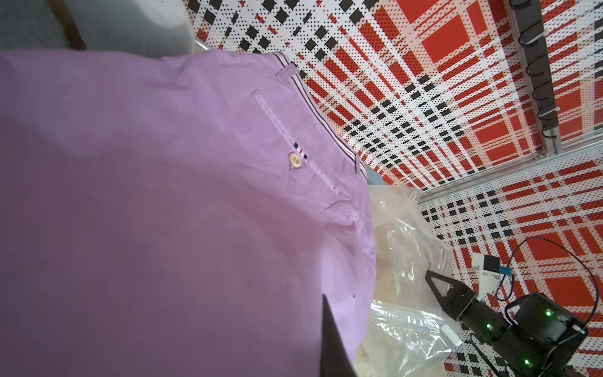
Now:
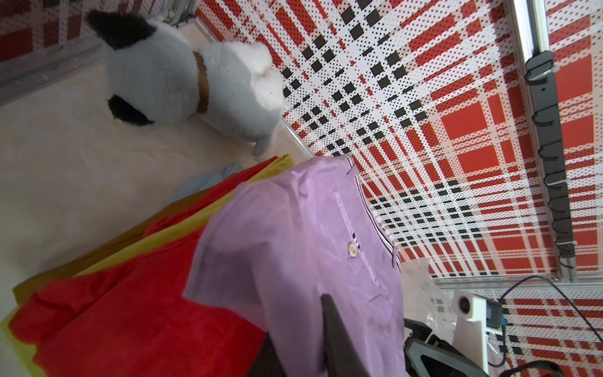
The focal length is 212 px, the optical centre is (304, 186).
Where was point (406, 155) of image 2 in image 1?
[367, 60]
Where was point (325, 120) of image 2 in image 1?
[266, 41]
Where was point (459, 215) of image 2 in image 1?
[437, 116]
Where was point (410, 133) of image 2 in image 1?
[364, 29]
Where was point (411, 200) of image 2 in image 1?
[385, 114]
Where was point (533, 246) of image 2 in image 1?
[516, 128]
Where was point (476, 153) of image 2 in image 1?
[442, 32]
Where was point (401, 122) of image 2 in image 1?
[351, 17]
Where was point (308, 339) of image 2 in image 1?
moved
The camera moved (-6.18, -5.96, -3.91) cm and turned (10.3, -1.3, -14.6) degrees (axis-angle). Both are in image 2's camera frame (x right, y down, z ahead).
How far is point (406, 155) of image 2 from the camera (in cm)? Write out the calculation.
Match in image 1: (367, 60)
Lens distortion: small, but non-square pixels can throw off triangulation
Depth by eye ≈ 57.0 cm
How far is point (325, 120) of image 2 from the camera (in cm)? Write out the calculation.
Match in image 1: (266, 41)
Lens distortion: small, but non-square pixels can throw off triangulation
Depth by eye ≈ 56.2 cm
